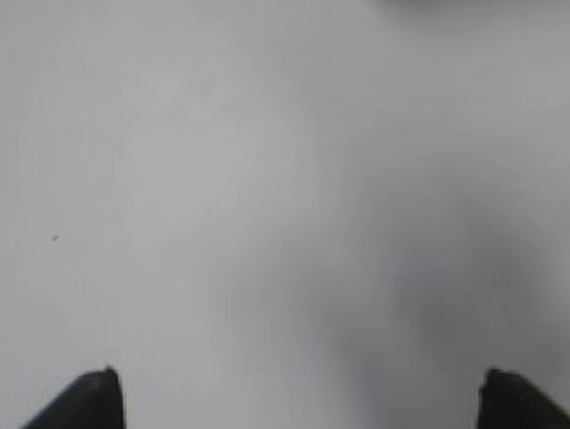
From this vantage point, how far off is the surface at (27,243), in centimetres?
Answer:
about 33.9 centimetres
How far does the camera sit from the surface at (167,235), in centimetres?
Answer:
about 33.9 centimetres
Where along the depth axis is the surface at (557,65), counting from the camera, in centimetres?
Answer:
about 33.9 centimetres
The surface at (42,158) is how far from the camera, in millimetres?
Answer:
about 339 millimetres
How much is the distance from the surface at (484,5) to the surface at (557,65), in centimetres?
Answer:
about 3.9 centimetres
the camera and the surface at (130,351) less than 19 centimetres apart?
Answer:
nope
